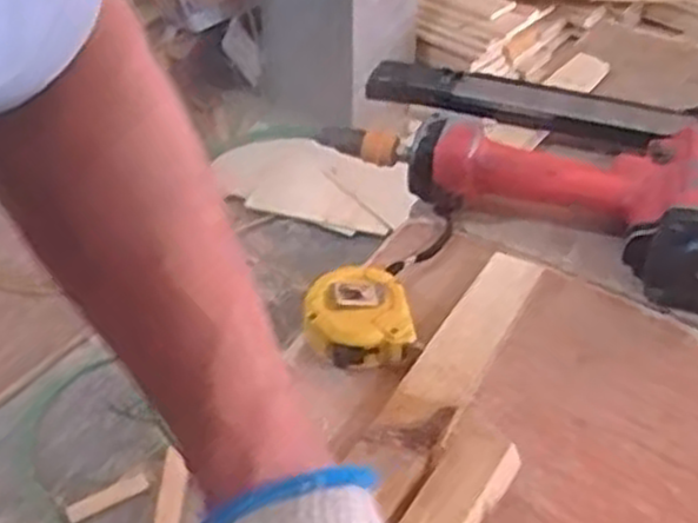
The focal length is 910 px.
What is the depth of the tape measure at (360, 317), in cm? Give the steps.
Opposite edges: (302, 321), (414, 321)
Real size ~ 6.8 cm
Apparent size = 414 - 302 = 112 px
Distance from the camera = focal length * real size / apparent size = 910 * 6.8 / 112 = 55.2 cm
